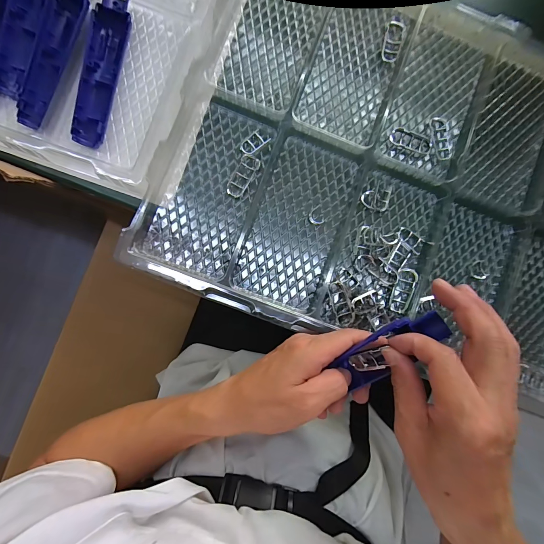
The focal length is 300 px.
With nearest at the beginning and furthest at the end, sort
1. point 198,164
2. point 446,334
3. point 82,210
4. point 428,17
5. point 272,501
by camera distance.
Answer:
point 446,334
point 272,501
point 198,164
point 428,17
point 82,210

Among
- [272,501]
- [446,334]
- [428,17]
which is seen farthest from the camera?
[428,17]

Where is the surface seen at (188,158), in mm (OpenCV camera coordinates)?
(-96, -130, 340)

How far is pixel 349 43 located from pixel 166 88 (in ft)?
0.75

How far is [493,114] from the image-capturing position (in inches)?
14.85

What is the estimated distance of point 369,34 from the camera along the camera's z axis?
369 mm

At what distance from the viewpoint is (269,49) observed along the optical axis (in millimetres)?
354

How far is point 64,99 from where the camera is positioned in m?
0.32

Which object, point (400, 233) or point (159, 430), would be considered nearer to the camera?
point (159, 430)

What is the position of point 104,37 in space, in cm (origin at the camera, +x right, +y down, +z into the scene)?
(-18.7, -26.1, 33.0)

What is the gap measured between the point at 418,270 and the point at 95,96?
0.42 meters

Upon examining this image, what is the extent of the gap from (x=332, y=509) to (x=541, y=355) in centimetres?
30.8

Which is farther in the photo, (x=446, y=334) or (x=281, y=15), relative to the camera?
(x=281, y=15)

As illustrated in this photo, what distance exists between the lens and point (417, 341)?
224mm

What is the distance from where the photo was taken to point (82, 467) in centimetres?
28.9

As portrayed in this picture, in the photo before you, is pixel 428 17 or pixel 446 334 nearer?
pixel 446 334

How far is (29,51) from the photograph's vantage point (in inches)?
12.73

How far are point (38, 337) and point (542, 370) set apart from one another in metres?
0.87

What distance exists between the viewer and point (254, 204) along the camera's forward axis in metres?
0.34

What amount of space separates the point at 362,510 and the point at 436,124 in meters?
0.45

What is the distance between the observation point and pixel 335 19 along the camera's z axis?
363mm

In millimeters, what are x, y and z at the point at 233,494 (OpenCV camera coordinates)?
(-37, 214, 285)

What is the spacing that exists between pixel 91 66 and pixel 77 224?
0.39 meters
